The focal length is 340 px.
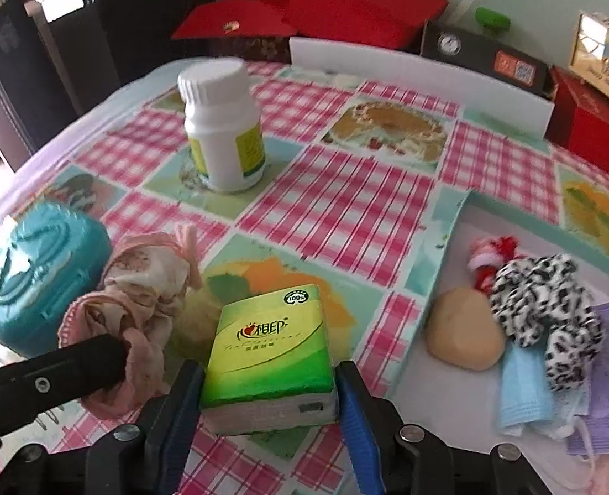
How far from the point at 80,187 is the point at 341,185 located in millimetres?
265

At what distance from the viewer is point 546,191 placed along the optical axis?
271 mm

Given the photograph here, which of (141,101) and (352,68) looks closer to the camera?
(141,101)

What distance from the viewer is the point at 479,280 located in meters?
0.19

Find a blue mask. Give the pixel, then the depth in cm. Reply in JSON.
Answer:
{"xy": [525, 387], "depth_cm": 14.0}

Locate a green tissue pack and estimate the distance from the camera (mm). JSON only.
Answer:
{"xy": [273, 348], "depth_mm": 117}

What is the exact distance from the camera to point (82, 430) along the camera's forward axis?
0.15m

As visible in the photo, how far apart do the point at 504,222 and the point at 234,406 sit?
223mm

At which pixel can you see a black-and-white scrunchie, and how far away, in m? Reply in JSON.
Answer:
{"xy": [541, 298], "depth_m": 0.136}

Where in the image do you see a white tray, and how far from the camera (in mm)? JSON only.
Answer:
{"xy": [453, 232], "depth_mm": 209}

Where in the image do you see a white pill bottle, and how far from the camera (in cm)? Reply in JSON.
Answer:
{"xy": [224, 127], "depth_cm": 23.2}

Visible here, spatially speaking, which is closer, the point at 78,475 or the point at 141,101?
the point at 78,475

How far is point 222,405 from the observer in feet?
0.33

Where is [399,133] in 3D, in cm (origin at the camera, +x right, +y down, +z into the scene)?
(9.9, -11.8, 32.8)

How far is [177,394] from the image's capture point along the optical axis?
0.09m

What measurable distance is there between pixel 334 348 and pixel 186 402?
0.365 ft

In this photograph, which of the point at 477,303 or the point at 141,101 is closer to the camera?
the point at 477,303

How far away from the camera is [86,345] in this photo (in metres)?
0.10

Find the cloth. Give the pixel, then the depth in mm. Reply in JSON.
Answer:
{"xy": [143, 298], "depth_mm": 134}

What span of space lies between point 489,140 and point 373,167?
152 mm

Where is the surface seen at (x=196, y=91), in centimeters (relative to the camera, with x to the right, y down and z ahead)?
(-7.1, -11.0, 21.0)

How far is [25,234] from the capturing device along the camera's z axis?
139 millimetres

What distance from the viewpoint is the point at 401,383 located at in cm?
16.7
